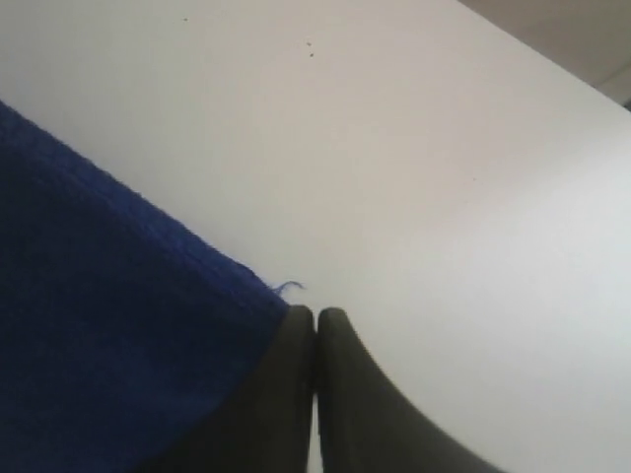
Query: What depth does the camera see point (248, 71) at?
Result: 233 mm
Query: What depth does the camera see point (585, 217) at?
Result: 274 mm
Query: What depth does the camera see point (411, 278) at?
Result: 227 mm
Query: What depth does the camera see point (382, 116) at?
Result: 251 mm
